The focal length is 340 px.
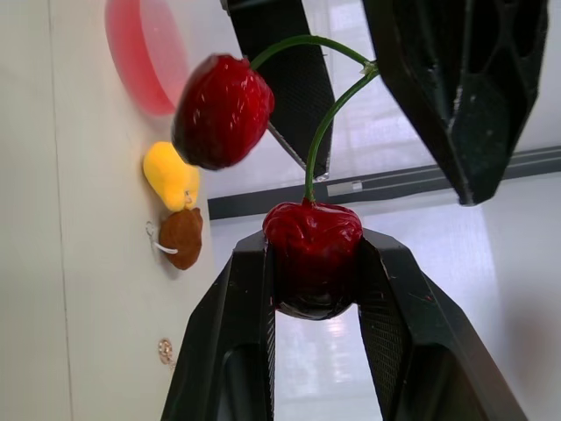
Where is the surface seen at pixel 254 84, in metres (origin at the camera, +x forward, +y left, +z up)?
(0.088, 0.007, 0.032)

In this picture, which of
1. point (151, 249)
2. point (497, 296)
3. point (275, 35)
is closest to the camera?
point (275, 35)

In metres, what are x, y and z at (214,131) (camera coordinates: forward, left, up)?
(0.087, 0.017, 0.020)

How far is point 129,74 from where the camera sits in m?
0.401

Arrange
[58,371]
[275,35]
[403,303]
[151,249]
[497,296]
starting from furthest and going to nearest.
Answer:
[497,296]
[151,249]
[58,371]
[275,35]
[403,303]

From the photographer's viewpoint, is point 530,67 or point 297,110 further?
point 297,110

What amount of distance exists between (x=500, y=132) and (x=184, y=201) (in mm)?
412

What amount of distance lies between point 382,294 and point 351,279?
0.055 feet

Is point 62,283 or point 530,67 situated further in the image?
point 62,283

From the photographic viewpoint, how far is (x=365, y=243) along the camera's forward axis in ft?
0.277

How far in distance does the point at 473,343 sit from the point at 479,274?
82.4cm

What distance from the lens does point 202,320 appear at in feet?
0.210

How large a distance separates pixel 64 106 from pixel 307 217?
11.99 inches

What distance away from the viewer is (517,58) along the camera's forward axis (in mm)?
63

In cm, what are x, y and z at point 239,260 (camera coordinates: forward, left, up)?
(7.5, 0.9, -1.1)

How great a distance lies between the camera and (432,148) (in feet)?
0.239

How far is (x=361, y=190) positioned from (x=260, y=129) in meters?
0.707

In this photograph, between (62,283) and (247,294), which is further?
(62,283)

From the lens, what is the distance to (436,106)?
0.215 feet

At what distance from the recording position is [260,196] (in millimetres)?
792

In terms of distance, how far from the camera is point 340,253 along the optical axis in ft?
0.278

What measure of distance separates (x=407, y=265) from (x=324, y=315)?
0.027 metres

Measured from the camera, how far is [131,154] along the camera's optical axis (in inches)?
15.78
